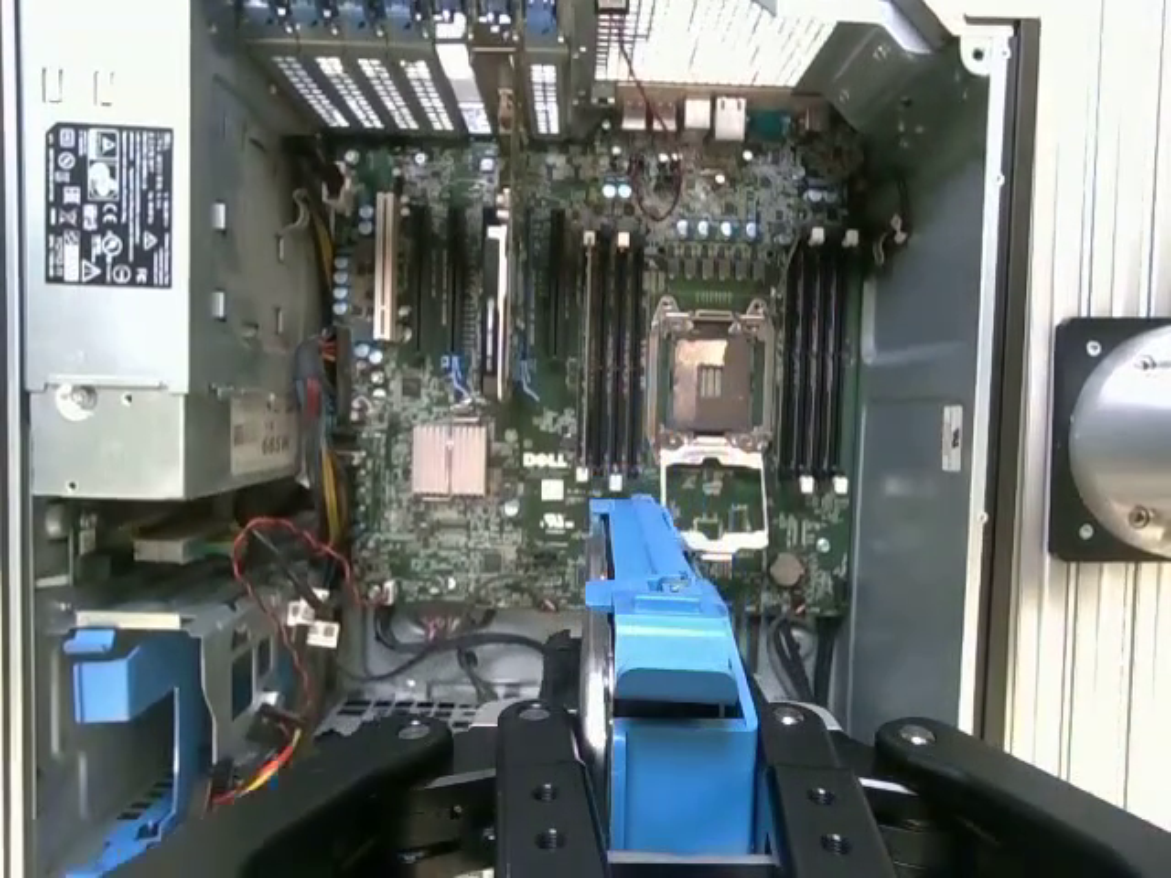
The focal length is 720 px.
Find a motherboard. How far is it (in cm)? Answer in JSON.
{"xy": [612, 315], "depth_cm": 43.3}
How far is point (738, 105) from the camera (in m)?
0.403
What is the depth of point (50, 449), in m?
0.291
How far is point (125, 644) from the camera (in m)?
0.311
